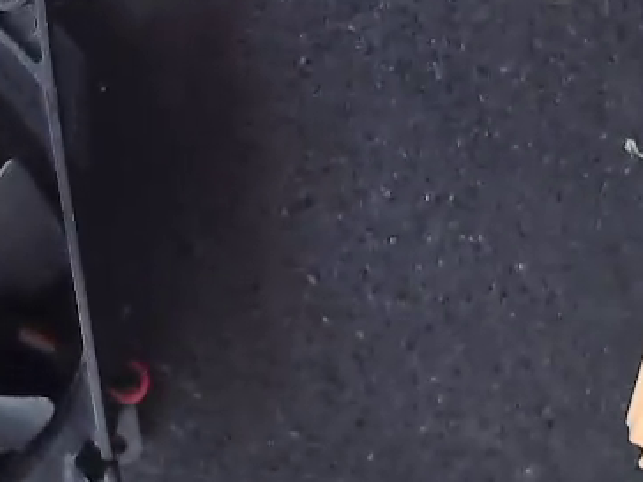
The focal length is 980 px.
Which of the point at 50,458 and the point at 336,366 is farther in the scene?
the point at 336,366

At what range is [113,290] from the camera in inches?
6.55

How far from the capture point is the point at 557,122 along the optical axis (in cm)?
16.3

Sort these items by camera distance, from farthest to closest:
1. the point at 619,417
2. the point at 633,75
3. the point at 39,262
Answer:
1. the point at 619,417
2. the point at 633,75
3. the point at 39,262

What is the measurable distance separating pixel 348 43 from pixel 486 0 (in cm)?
2.4

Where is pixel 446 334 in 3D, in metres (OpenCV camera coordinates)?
(0.023, 0.017, 0.174)

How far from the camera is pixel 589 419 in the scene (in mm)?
183

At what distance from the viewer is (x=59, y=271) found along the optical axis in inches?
5.52

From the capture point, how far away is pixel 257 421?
177 millimetres

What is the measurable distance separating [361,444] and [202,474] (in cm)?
3.1

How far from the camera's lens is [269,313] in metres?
0.170

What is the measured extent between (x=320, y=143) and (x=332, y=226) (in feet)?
0.048

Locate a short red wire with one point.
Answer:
[129,378]

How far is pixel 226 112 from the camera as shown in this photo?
6.20 inches

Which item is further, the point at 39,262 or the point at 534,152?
the point at 534,152

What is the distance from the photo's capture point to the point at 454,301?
0.172 meters

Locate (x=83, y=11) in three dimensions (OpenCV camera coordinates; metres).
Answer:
(-0.038, -0.037, 0.150)

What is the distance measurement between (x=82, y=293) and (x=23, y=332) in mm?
18
